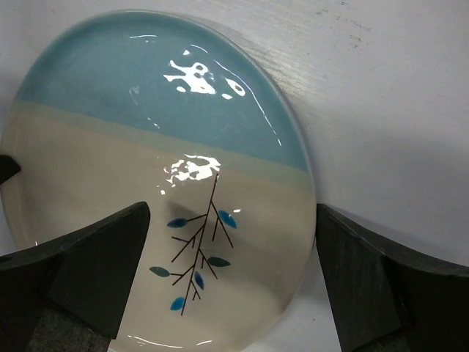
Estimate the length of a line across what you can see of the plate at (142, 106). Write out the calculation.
True size ≈ 20.6 cm
Edges: (44, 52), (280, 313)
Apparent size = √((280 - 44)² + (313 - 52)²) = 352 px
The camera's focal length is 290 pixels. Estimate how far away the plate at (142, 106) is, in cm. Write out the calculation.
Distance from the camera = focal length × true size / apparent size = 290 × 20.6 / 352 = 17.0 cm
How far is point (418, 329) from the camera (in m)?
0.064
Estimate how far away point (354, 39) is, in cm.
13.1
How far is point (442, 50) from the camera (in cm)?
12.2
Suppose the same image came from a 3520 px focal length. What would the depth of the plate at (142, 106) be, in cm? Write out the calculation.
Distance from the camera = focal length × true size / apparent size = 3520 × 20.6 / 352 = 206.0 cm
